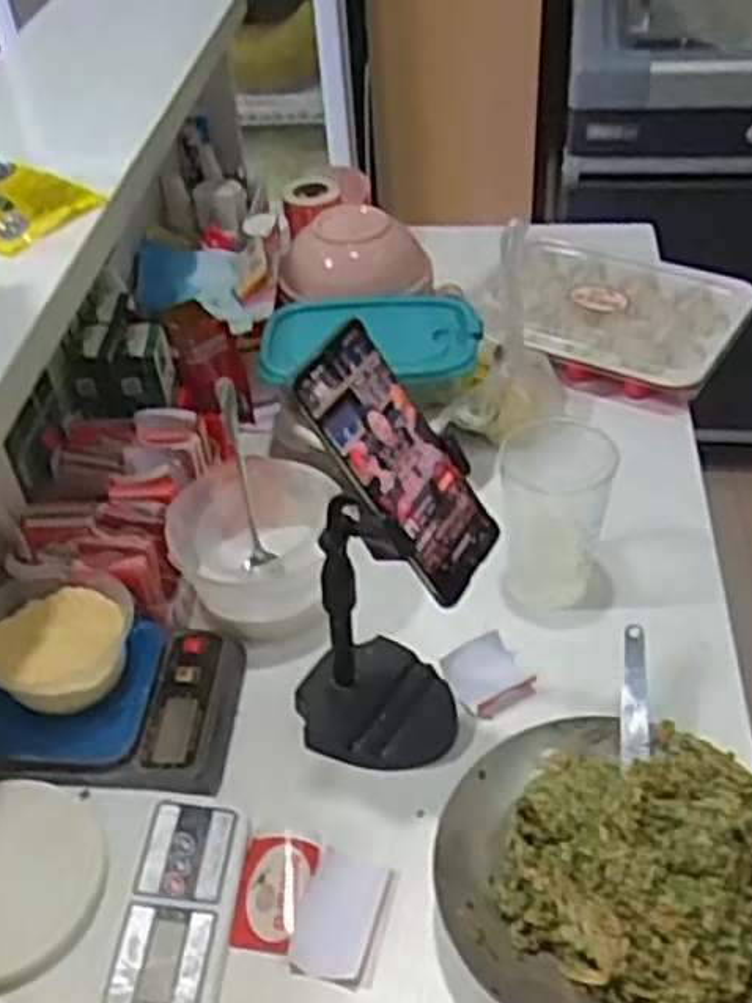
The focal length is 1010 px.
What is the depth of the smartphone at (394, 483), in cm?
57.1
